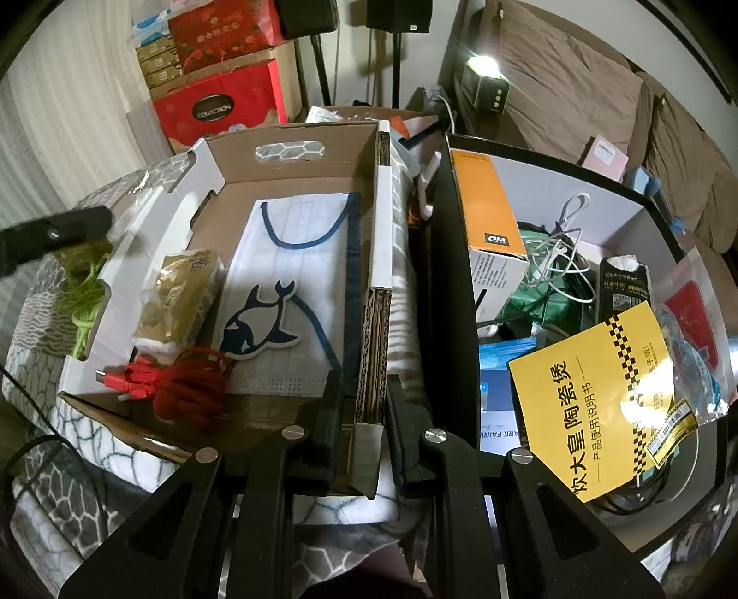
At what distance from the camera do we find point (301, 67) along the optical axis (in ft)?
2.27

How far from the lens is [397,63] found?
658mm

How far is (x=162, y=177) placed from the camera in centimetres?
28.9

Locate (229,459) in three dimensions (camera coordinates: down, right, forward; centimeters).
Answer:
(4.5, -3.9, 6.8)

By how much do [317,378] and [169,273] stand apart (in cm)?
13.1

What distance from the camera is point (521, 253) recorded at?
14.3cm

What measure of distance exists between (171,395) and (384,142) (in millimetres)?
210

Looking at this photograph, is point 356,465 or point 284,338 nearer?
point 356,465

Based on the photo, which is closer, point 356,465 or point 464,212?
point 356,465

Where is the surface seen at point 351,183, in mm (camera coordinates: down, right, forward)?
(-112, -10, 241)

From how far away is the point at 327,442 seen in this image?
7.5 cm

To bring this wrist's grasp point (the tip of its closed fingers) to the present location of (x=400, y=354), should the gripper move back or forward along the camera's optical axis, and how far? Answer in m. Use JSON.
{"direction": "forward", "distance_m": 0.037}

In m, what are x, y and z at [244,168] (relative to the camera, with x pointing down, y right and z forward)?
(-0.137, -0.117, 0.241)

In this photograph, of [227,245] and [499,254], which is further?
[227,245]

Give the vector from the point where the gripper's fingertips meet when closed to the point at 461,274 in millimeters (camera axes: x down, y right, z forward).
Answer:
(-54, 52, 17)

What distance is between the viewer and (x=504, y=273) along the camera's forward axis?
0.15 m

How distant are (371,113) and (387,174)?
25.45 inches

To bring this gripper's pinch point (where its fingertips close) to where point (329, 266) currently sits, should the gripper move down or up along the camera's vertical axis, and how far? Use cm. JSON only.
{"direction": "up", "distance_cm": 6.4}

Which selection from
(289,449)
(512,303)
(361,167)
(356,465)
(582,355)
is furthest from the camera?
(361,167)

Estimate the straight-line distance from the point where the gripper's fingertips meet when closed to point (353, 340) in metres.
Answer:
0.04

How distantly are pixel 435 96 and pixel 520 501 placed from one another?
949 mm

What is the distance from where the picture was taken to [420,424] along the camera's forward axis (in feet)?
0.28

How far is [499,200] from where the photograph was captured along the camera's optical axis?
0.17m

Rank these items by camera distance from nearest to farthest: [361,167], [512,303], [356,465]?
[356,465] < [512,303] < [361,167]

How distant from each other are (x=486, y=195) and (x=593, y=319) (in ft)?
0.42

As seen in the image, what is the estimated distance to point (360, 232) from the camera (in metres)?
0.21

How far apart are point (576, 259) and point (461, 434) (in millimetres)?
204
